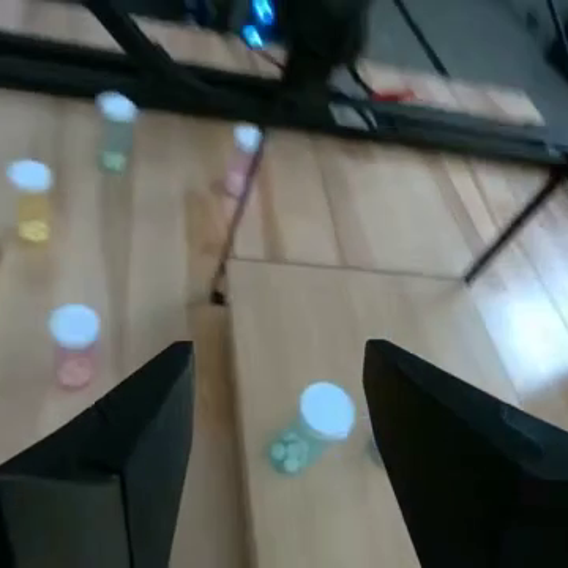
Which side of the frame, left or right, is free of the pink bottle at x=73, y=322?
right

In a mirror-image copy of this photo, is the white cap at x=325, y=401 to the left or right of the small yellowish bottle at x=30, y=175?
left

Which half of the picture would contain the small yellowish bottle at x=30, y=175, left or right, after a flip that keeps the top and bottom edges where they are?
right

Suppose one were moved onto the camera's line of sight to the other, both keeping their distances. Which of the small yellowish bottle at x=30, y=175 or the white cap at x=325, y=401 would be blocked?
the small yellowish bottle

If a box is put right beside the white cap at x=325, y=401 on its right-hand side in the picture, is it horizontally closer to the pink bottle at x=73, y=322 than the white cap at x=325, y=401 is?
no

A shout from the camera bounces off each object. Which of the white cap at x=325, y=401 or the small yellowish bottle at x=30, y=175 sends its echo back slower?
the small yellowish bottle

